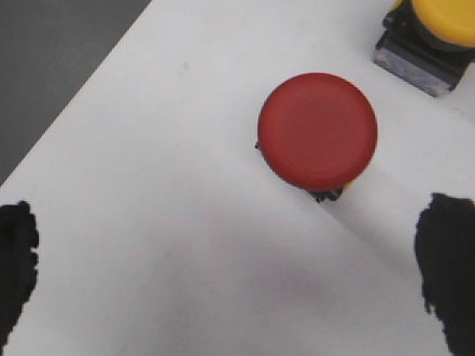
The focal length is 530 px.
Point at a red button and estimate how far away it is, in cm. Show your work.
Location: (318, 123)
Endpoints: (257, 132), (376, 132)
Span in pixels = 376 - 257 = 119 px
Physical span ~ 3.8 cm
Depth = focal length * physical span / span in pixels = 530 * 3.8 / 119 = 16.9 cm
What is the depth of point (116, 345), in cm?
23.4
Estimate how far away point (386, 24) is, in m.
0.210
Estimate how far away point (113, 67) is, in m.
0.260
